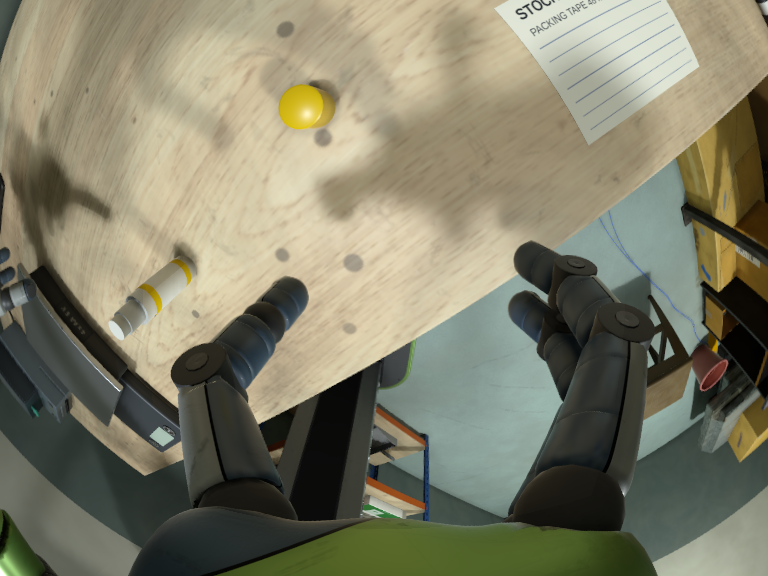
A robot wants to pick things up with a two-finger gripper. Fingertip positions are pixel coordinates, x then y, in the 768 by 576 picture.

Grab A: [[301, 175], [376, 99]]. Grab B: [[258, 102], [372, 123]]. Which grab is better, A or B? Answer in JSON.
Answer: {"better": "B", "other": "slips"}

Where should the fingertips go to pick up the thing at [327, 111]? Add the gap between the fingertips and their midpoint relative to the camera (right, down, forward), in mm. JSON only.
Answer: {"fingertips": [[306, 145], [321, 70]], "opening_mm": 47, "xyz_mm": [-41, -105, 155]}

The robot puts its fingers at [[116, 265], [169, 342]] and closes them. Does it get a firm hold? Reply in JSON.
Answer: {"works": true}

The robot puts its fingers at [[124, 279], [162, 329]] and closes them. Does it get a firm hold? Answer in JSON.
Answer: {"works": true}

